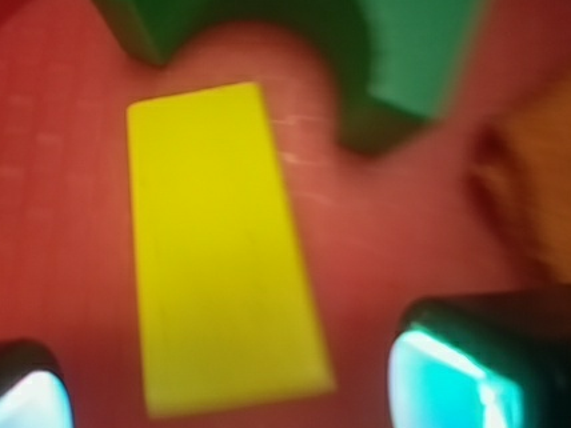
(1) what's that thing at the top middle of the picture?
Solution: a green arch-shaped block
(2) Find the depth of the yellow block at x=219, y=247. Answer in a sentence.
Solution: The yellow block at x=219, y=247 lies at roughly 7.5 cm from the camera.
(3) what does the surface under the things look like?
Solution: it's a red surface with a faint grid-like texture in places.
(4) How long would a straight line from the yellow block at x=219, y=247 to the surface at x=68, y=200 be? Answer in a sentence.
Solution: A string stretched from the yellow block at x=219, y=247 to the surface at x=68, y=200 would measure 3.8 cm.
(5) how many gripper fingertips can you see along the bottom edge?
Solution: two
